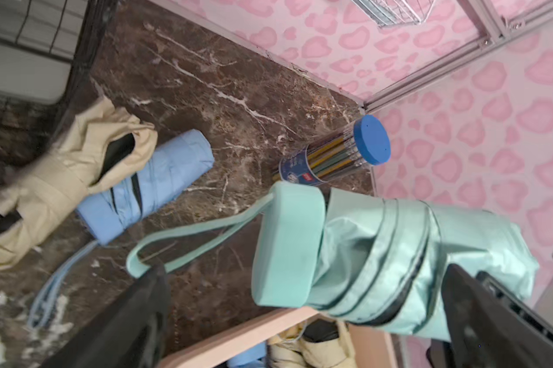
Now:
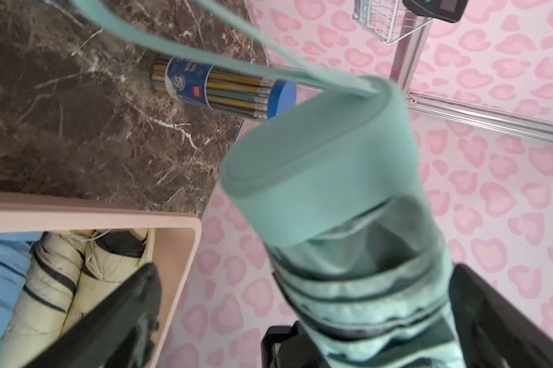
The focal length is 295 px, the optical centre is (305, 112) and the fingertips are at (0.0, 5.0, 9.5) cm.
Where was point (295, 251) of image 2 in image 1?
[316, 297]
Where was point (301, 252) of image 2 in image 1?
[319, 294]
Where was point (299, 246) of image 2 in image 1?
[314, 293]
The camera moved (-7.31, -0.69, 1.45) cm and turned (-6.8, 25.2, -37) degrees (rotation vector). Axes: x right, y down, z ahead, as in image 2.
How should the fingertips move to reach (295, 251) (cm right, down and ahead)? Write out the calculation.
Match in image 1: (316, 297)
Lens distortion: small
Without the rotation = (316, 297) rotated by (6.8, -25.2, 37) degrees = (72, 203)
Disparity in x = 72 - 295 = -223 px
Pixels from centre = 72 - 305 = -233 px
Depth = (focal length · move right - pixels from centre · move ahead) / disparity = (295 · (-7.31) - (-233) · 1.45) / (-223) = (-2156.45 - (-337.85)) / (-223) = -1818.6 / (-223) = 8.2 cm
Right of the camera ≈ -0.3 cm
Down from the camera ≈ 3.6 cm
From the fingertips = (right, down, depth) - fingertips = (-0.3, 3.6, 8.2) - (0.0, 5.0, 9.5) = (-0.3, -1.4, -1.3) cm
Between the fingers? no
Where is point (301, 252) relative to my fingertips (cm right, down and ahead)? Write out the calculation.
Match in image 1: (319, 294)
Lens distortion: small
Without the rotation = (319, 294) rotated by (6.8, -25.2, 37) degrees = (77, 202)
Disparity in x = 77 - 301 = -224 px
Pixels from centre = 77 - 305 = -228 px
Depth = (focal length · move right - pixels from centre · move ahead) / disparity = (295 · (-7.31) - (-228) · 1.45) / (-224) = (-2156.45 - (-330.6)) / (-224) = -1825.85 / (-224) = 8.2 cm
Right of the camera ≈ -0.1 cm
Down from the camera ≈ 3.7 cm
From the fingertips = (right, down, depth) - fingertips = (-0.1, 3.7, 8.2) - (0.0, 5.0, 9.5) = (-0.1, -1.3, -1.3) cm
Between the fingers? no
